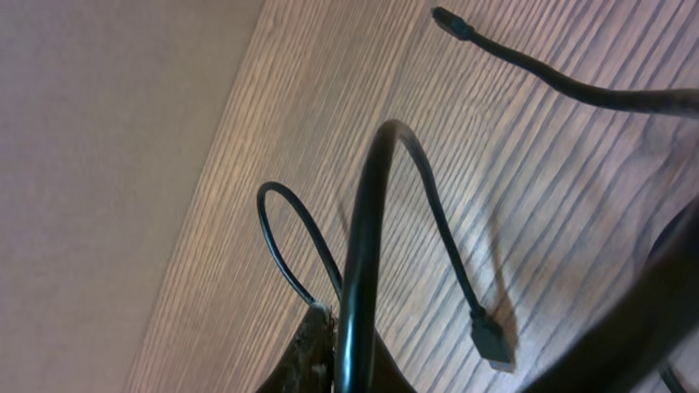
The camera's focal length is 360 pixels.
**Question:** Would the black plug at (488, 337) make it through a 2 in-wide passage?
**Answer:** Yes

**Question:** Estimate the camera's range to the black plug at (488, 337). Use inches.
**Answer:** I'd say 7.8 in.

